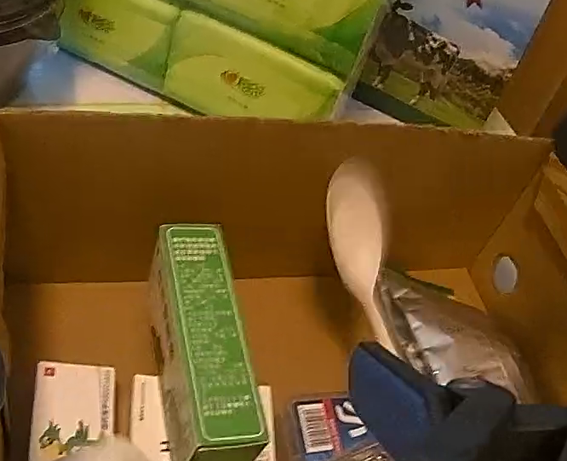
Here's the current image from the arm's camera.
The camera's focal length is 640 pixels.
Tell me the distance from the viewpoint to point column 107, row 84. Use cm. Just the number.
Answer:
48.9
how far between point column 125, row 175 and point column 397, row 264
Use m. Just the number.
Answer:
0.212
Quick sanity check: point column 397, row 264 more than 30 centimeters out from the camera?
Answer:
Yep.
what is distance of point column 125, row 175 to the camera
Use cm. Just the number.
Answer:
30.1
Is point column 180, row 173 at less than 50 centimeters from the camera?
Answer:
Yep.
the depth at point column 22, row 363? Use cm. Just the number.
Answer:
31.4
